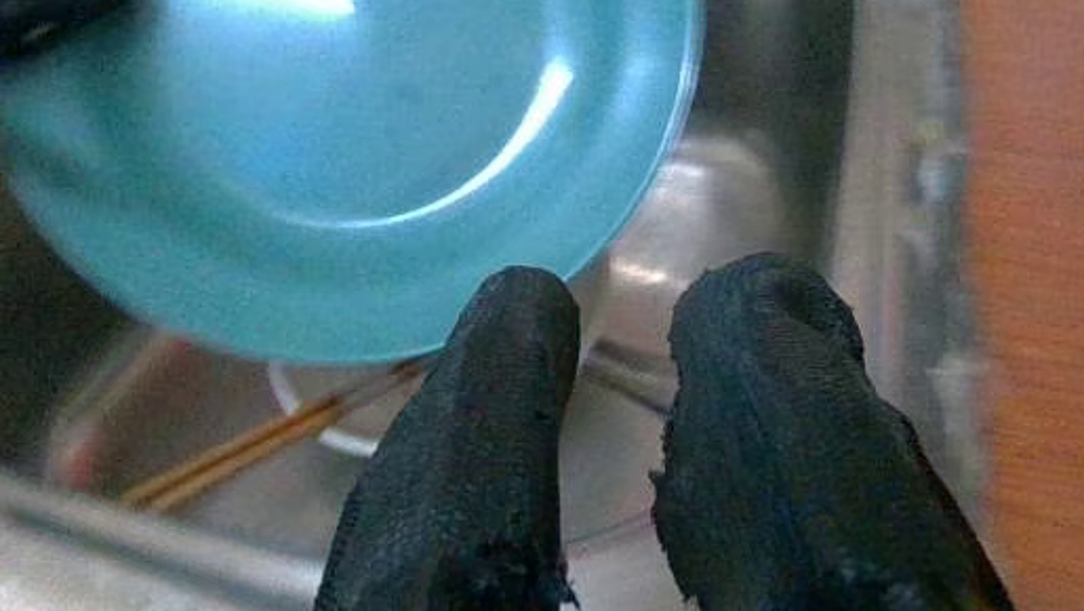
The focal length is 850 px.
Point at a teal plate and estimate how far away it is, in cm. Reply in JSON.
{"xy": [398, 70], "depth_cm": 28.7}
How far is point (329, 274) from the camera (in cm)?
27.7
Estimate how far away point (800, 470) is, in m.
0.06
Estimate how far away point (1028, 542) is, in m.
0.17
